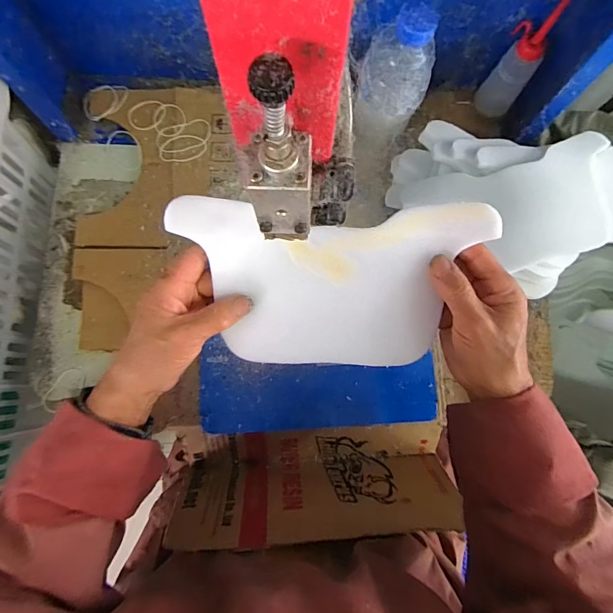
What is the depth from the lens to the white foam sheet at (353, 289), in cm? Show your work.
Edges: (164, 227), (500, 237)
Actual size across the line of sight ≈ 28.1 cm
Size in pixels = √((500 - 164)² + (237 - 227)²) = 336 px
Focal length ≈ 390 px
Distance = focal length × actual size / size in pixels = 390 × 28.1 / 336 = 32.6 cm
